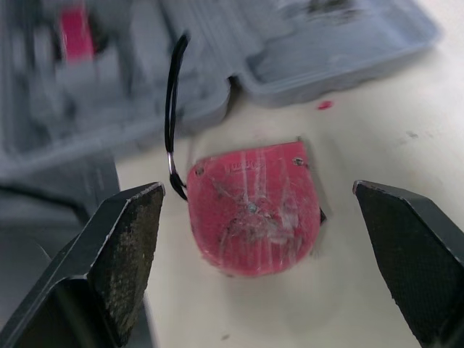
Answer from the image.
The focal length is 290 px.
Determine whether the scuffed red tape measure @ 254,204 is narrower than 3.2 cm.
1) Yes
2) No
2

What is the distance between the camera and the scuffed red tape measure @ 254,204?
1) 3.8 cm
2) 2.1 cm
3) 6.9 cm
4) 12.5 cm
4

